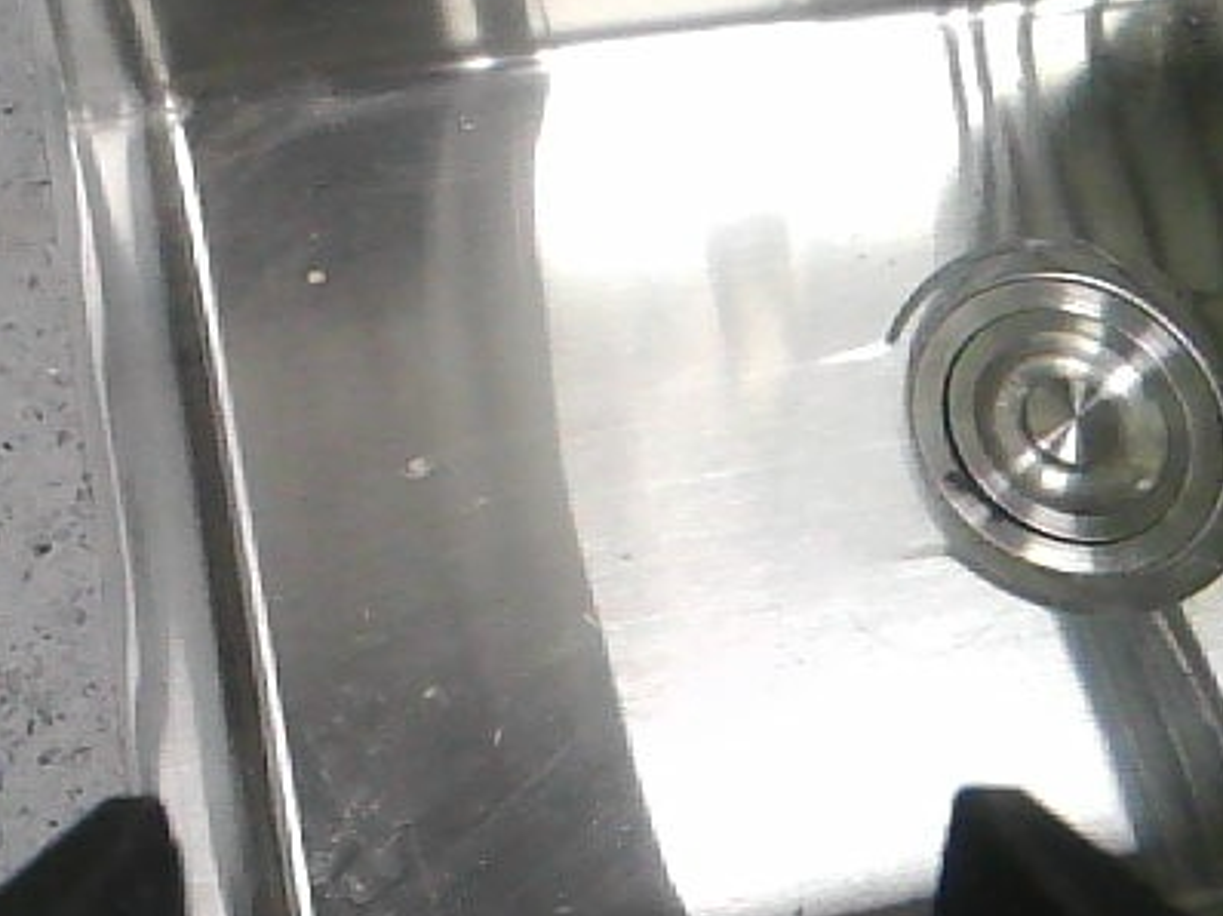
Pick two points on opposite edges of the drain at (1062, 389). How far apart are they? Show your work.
Real size ≈ 13.1 cm
Endpoints: (1024, 244), (1120, 603)
Size in the image = √((1120 - 1024)² + (603 - 244)²) = 372 px
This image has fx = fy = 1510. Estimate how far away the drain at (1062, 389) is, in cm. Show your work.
Depth = focal length × real size / size in the image = 1510 × 13.1 / 372 = 53.2 cm
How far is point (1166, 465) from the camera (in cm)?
51.3
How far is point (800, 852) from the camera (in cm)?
45.3
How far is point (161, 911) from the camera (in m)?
0.10
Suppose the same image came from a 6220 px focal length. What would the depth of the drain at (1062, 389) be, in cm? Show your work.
Depth = focal length × real size / size in the image = 6220 × 13.1 / 372 = 219.0 cm
